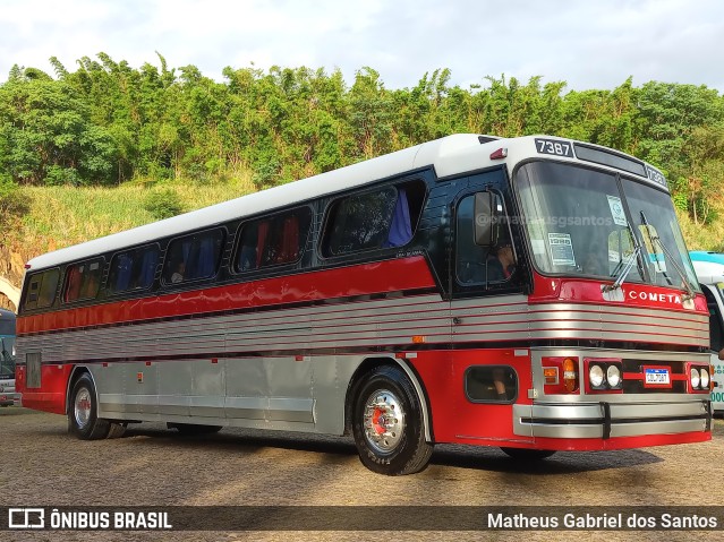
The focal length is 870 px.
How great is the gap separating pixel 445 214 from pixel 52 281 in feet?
33.9

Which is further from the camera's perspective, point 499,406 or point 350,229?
point 350,229

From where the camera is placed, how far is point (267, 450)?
11.7 meters

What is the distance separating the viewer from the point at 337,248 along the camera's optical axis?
9828mm

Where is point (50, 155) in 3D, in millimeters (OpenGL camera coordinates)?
(-23588, 8749, -65516)

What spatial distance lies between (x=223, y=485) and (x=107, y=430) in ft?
22.4

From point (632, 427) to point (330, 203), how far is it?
4277 mm

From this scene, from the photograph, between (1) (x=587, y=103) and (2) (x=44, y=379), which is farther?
(1) (x=587, y=103)

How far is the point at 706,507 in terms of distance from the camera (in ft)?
22.8

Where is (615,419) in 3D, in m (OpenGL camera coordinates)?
(2.17, -1.27, -7.40)

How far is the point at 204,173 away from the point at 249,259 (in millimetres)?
52932

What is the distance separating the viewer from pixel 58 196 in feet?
168

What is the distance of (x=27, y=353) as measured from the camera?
16.9m

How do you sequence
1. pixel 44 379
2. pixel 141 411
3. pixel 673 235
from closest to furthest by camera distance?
pixel 673 235
pixel 141 411
pixel 44 379

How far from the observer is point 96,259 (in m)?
15.0

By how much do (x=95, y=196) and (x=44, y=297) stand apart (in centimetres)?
3777

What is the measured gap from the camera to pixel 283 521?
657cm

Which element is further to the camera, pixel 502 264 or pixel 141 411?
pixel 141 411

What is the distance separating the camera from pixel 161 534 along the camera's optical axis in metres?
6.27

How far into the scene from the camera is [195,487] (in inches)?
332

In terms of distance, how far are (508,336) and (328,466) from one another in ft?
10.1

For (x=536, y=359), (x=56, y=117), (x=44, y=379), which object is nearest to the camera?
(x=536, y=359)

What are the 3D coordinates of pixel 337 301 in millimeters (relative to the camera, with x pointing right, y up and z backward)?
(-279, -342, -9672)
